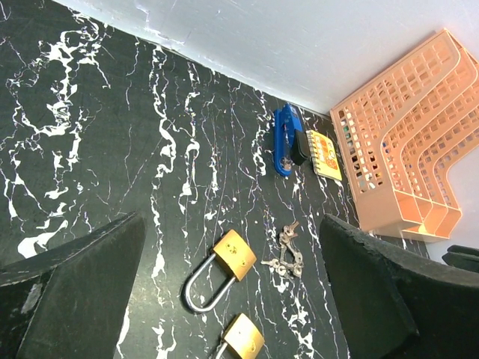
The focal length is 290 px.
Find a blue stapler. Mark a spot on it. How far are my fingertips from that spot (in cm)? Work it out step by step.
Where the fingertips would meet: pixel (230, 218), depth ≈ 14.9 cm
Blue stapler: pixel (292, 147), depth ≈ 51.5 cm
Forward = object depth - fingertip depth = 51.5 - 14.9 = 36.6 cm
Right of the fingertips ≈ 10.4 cm
Down from the fingertips ≈ -7.8 cm
Total distance = sqrt(forward^2 + right^2 + down^2) = sqrt(36.6^2 + 10.4^2 + (-7.8)^2) = 38.8 cm
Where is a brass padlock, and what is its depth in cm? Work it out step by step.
Location: (235, 256)
Edges: (204, 262), (230, 286)
Apparent size = sqrt((230 - 204)^2 + (286 - 262)^2) = 35 px
Actual size ≈ 4.7 cm
Depth = focal length * actual size / apparent size = 290 * 4.7 / 35 = 38.9 cm
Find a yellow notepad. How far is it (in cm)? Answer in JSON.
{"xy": [322, 149], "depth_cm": 62.7}
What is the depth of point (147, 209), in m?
0.362
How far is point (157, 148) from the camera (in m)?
0.406
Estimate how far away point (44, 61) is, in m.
0.362
